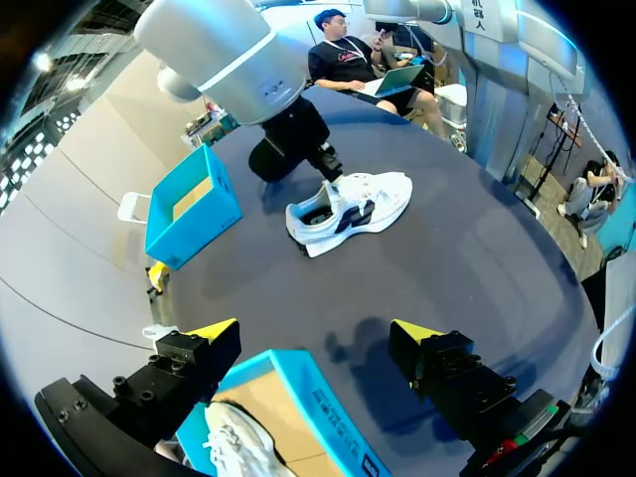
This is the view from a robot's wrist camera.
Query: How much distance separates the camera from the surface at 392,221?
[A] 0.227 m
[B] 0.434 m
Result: [B]
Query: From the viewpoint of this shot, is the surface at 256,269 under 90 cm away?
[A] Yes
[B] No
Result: [A]
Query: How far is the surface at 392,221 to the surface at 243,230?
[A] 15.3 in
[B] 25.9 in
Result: [A]
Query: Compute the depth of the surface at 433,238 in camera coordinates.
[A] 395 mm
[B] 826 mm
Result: [A]
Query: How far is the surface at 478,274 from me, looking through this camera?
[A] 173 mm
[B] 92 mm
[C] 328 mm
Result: [C]
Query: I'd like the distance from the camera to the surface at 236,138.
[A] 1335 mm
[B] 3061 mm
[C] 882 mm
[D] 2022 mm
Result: [C]
